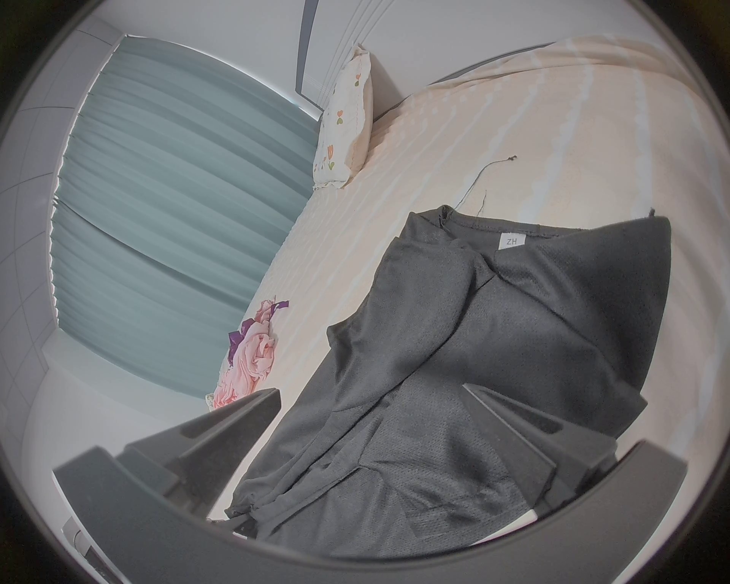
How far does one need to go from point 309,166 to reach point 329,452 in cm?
162.8

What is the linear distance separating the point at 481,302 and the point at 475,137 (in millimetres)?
230

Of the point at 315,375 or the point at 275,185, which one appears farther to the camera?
the point at 275,185

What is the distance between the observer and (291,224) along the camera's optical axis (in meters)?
1.45

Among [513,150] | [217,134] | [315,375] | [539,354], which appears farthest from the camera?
[217,134]

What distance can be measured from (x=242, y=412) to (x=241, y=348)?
1.445ft

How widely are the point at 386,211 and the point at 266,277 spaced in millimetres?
1015

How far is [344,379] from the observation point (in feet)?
0.59

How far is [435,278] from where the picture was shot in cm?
14.1

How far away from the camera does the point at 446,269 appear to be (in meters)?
0.13

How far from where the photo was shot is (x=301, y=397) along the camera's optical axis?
0.23 metres

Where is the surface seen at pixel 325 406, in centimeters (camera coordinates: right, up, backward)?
(-4.1, -12.1, -18.9)

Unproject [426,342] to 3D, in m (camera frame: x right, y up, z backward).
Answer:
(0.042, -0.035, -0.129)

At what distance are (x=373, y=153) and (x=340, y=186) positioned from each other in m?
0.14

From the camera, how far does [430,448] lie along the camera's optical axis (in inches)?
3.63

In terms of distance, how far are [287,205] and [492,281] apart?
156.7cm

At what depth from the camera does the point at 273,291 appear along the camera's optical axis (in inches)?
27.39

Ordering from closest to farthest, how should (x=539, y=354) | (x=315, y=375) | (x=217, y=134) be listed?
(x=539, y=354) < (x=315, y=375) < (x=217, y=134)

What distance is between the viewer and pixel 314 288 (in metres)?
0.37

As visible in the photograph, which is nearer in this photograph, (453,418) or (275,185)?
(453,418)

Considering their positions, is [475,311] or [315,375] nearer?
[475,311]

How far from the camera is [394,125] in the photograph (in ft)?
1.51

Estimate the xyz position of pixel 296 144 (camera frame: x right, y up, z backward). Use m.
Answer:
(-0.493, 1.072, -1.185)
